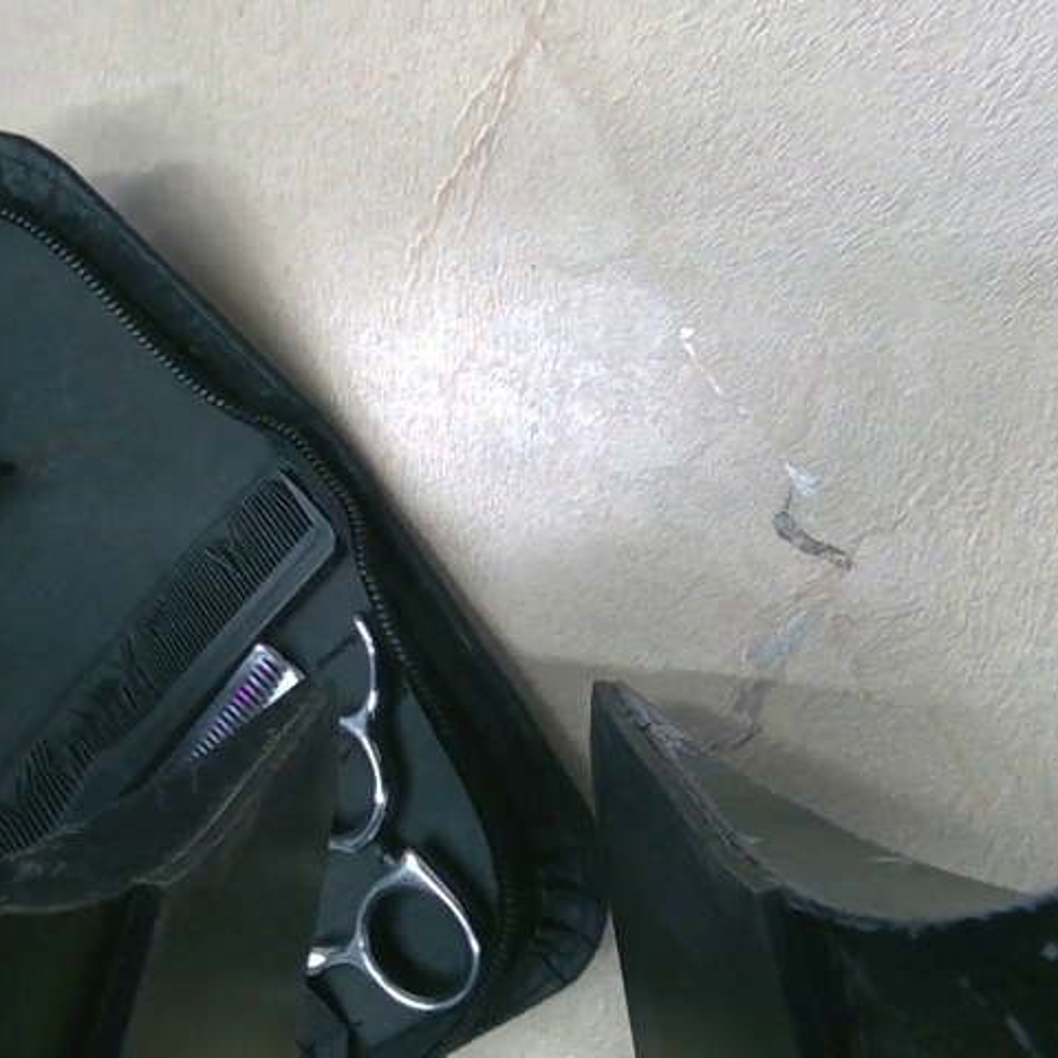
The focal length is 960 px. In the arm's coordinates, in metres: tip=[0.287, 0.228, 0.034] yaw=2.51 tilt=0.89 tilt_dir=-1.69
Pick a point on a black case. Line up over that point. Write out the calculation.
Black case: pixel (16, 307)
Spot straight below the gripper: (514, 689)
Offset right in the picture ≈ -0.110 m
Offset up in the picture ≈ 0.071 m
Picture right, in the arm's axes = (cos(yaw), sin(yaw)) = (cos(2.51), sin(2.51)) = (-0.807, 0.590)
Picture up, in the arm's axes = (-sin(yaw), cos(yaw)) = (-0.590, -0.807)
Move = offset right * picture right + offset up * picture up = -0.110 * (-0.807, 0.590) + 0.071 * (-0.590, -0.807) = (0.047, -0.122) m
New position = tip + move = (0.287, 0.228) + (0.047, -0.122) = (0.334, 0.106) m
Distance to move = sqrt(0.047^2 + (-0.122)^2) = 0.131 m
Already lined up (within 0.02 m)? 0.131 >= 0.02, so no
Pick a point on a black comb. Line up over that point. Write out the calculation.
Black comb: pixel (263, 552)
Spot straight below the gripper: (514, 689)
Offset right in the picture ≈ -0.050 m
Offset up in the picture ≈ 0.021 m
Picture right, in the arm's axes = (cos(yaw), sin(yaw)) = (cos(2.51), sin(2.51)) = (-0.807, 0.590)
Picture up, in the arm's axes = (-sin(yaw), cos(yaw)) = (-0.590, -0.807)
Move = offset right * picture right + offset up * picture up = -0.050 * (-0.807, 0.590) + 0.021 * (-0.590, -0.807) = (0.028, -0.046) m
New position = tip + move = (0.287, 0.228) + (0.028, -0.046) = (0.315, 0.182) m
Distance to move = sqrt(0.028^2 + (-0.046)^2) = 0.054 m
Already lined up (within 0.02 m)? 0.054 >= 0.02, so no
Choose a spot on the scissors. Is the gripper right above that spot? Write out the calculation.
Scissors: pixel (411, 876)
Spot straight below the gripper: (514, 689)
Offset right in the picture ≈ -0.018 m
Offset up in the picture ≈ -0.036 m
Picture right, in the arm's axes = (cos(yaw), sin(yaw)) = (cos(2.51), sin(2.51)) = (-0.807, 0.590)
Picture up, in the arm's axes = (-sin(yaw), cos(yaw)) = (-0.590, -0.807)
Move = offset right * picture right + offset up * picture up = -0.018 * (-0.807, 0.590) + (-0.036) * (-0.590, -0.807) = (0.036, 0.018) m
New position = tip + move = (0.287, 0.228) + (0.036, 0.018) = (0.323, 0.246) m
Distance to move = sqrt(0.036^2 + 0.018^2) = 0.040 m
Lined up (within 0.02 m)? 0.040 >= 0.02, so no
